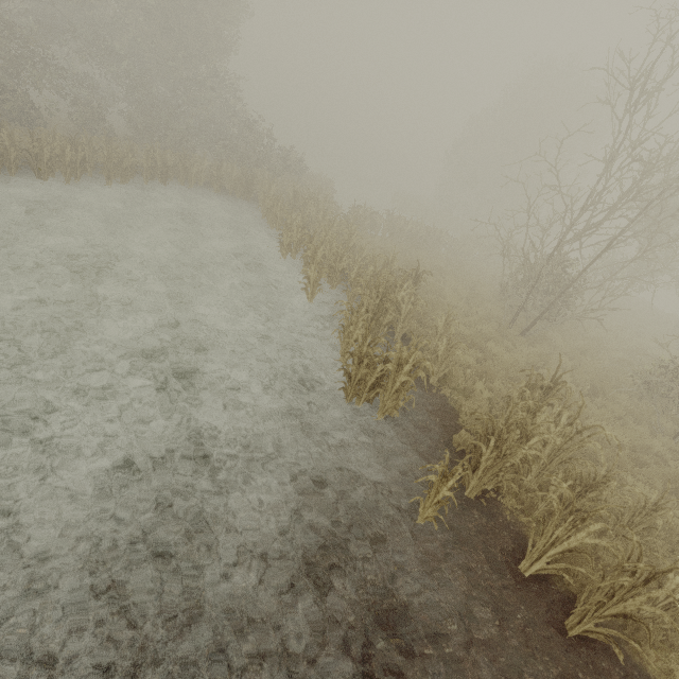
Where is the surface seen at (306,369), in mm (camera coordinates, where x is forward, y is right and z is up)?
(7867, -774, -701)

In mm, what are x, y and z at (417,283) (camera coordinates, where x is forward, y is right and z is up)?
(11500, 2641, 1887)

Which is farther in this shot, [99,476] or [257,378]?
[257,378]

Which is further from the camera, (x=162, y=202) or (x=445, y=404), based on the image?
(x=162, y=202)

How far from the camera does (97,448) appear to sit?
4875 millimetres

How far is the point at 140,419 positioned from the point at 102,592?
2.51m

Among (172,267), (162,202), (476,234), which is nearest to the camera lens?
(172,267)

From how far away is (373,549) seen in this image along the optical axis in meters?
4.63

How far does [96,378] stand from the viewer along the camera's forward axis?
602 cm

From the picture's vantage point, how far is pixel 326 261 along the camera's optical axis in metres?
13.4

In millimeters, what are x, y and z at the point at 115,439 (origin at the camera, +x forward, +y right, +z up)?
(5070, -3351, -1497)

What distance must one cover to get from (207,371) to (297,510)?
346 centimetres

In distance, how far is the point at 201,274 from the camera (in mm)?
10828

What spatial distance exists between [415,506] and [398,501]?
280mm

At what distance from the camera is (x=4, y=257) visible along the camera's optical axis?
28.1 ft

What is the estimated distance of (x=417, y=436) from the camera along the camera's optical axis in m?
6.83

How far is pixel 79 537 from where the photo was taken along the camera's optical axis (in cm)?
388

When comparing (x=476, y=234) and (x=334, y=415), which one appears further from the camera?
(x=476, y=234)

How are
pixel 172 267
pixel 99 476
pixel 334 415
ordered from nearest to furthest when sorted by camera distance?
pixel 99 476, pixel 334 415, pixel 172 267

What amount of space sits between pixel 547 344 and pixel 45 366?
48.2 feet

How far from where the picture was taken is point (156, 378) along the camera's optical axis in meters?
6.40
